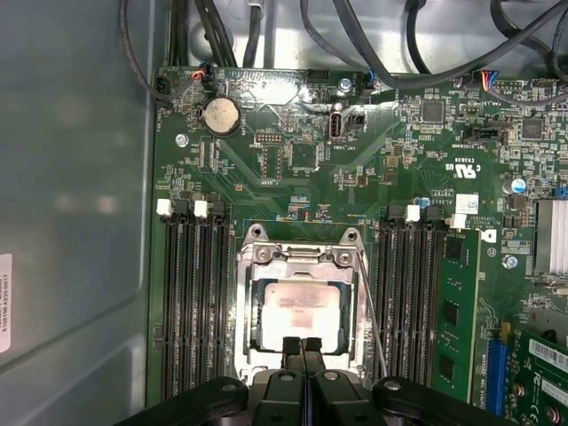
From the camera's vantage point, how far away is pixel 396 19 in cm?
21.6

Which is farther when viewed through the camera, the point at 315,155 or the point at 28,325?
the point at 315,155

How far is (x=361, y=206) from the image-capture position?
0.673 feet

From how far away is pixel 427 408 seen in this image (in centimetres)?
9.6

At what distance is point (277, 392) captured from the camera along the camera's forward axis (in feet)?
0.33

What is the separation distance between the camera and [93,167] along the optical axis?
15.1 cm

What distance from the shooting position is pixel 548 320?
0.557ft

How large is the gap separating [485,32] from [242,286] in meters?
0.21

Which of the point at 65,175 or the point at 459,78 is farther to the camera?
the point at 459,78

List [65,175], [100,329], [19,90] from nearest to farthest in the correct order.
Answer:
[19,90] < [65,175] < [100,329]

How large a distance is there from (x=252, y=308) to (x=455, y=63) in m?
0.19

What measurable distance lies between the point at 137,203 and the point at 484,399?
0.23 m

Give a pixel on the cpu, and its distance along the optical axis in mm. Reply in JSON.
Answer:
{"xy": [302, 309], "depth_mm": 198}

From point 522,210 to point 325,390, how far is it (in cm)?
17.0

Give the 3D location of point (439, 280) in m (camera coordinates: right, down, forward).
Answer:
(0.089, 0.035, 0.197)

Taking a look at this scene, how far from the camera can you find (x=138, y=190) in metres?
0.20

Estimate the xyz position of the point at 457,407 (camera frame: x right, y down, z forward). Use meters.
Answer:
(0.048, 0.052, 0.094)

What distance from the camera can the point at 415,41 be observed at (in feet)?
0.68
